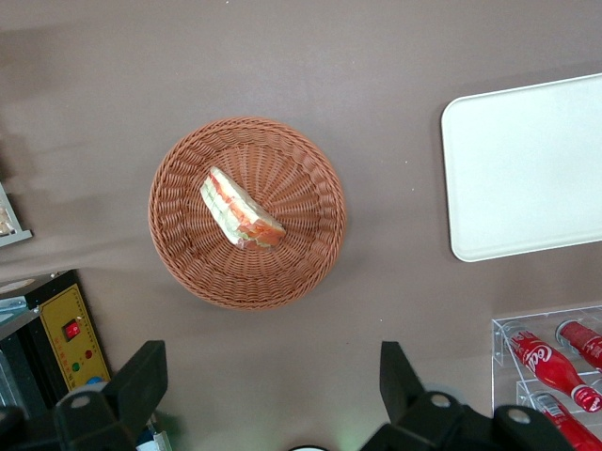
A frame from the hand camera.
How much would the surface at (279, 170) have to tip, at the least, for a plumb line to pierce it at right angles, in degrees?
2°

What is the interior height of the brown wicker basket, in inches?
1.8 inches

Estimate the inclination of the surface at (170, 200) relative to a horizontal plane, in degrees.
54°

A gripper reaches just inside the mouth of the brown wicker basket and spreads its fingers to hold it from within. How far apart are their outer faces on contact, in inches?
10.8 inches

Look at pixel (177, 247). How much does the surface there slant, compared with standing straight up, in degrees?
32°

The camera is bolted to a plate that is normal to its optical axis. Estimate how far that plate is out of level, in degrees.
12°

